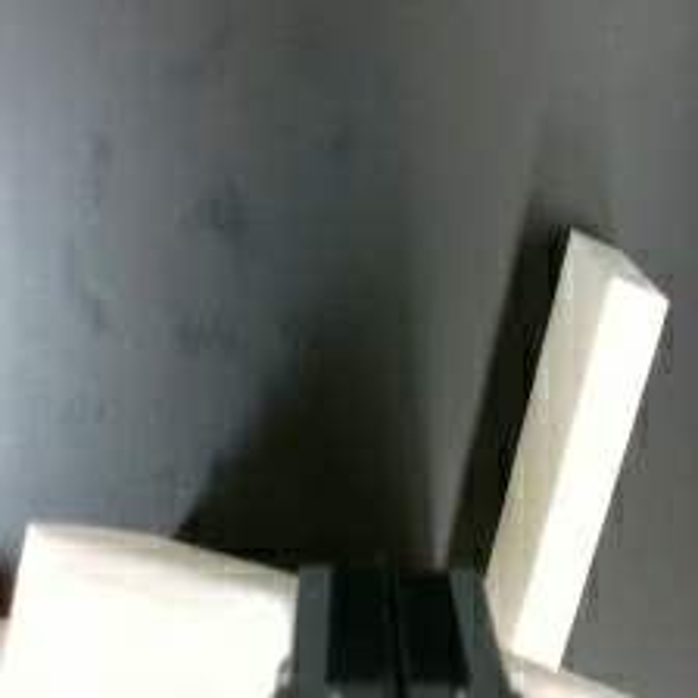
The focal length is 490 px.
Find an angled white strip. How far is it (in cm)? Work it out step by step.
Position in the image: (606, 319)
Opposite edges: (523, 440), (619, 464)
Size in the image = √((619 - 523)² + (464 - 440)²) = 99 px
Real size ≈ 3.5 cm
Distance from the camera = focal length · real size / size in the image = 490 · 3.5 / 99 = 17.3 cm
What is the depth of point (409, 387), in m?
0.194
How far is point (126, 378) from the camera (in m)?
0.187
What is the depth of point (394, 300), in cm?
18.5
